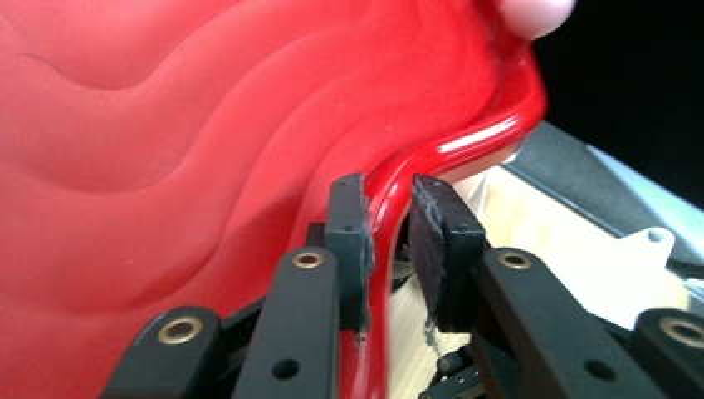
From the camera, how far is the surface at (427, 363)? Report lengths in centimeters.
Roughly 40.4 cm
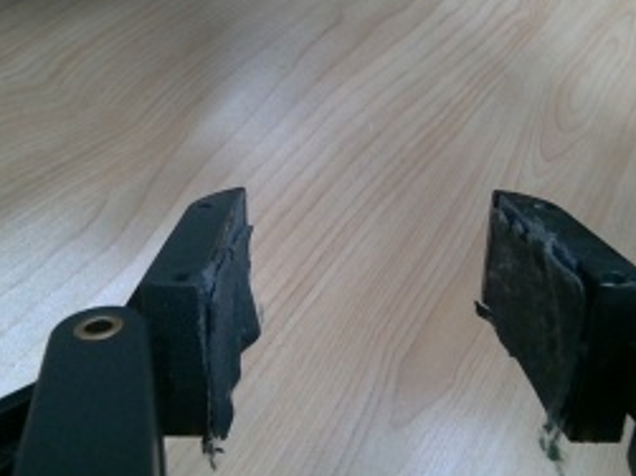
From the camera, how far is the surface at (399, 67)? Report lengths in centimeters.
Roughly 27.8 cm
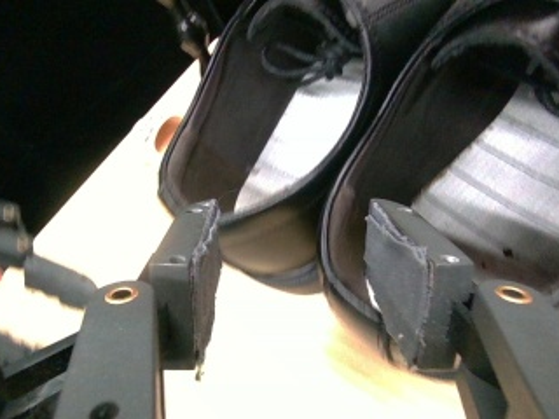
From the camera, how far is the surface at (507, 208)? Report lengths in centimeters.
Roughly 15.6 cm
